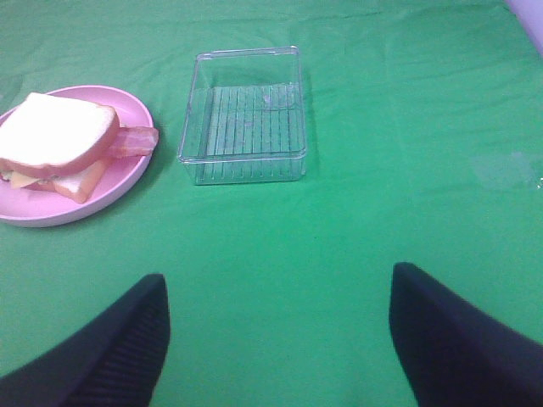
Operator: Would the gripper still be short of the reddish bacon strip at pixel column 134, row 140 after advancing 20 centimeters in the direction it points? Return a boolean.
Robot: true
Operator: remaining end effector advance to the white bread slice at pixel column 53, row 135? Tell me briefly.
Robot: It's 34.4 centimeters.
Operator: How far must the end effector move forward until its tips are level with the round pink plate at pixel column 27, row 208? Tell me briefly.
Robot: It's 31.8 centimeters.
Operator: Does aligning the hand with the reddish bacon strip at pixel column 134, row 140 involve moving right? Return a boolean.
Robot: false
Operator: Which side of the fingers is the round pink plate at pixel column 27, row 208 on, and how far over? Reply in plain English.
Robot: 25.0 centimeters to the left to line up with the round pink plate at pixel column 27, row 208.
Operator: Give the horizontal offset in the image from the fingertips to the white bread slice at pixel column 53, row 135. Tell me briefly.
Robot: Estimate: 22.2 centimeters to the left.
